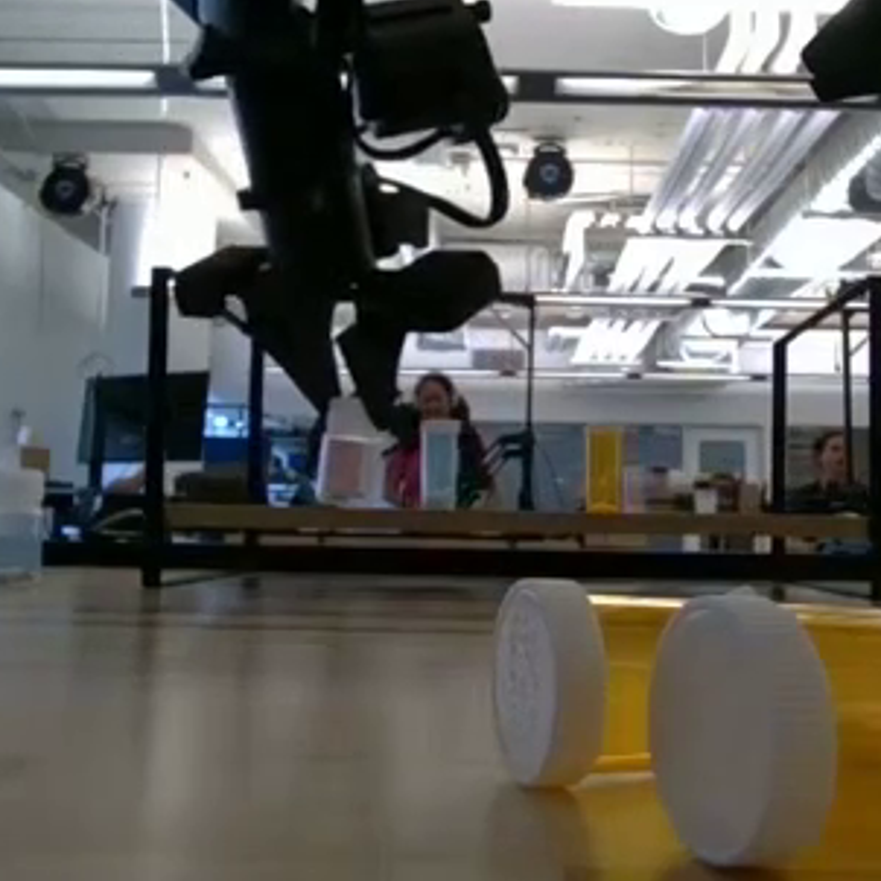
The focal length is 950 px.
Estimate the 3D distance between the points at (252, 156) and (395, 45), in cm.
9.1
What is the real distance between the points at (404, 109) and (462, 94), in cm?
3.2
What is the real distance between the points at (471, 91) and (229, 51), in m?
0.12
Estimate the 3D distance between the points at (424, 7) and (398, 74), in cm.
5.4
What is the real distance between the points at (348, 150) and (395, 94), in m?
0.04
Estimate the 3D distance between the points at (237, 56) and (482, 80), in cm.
12.3
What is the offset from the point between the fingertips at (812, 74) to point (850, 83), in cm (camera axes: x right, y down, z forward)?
2.0, 0.0, 1.0
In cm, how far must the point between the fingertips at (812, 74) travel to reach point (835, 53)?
2.6
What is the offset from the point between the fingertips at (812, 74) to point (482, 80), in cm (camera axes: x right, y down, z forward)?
-13.8, -3.5, 9.9
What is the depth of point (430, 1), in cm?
50.4
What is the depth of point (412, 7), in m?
0.50
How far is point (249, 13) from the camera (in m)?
0.47
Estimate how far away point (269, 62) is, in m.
0.45
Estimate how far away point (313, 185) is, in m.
0.48
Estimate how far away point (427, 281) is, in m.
0.47
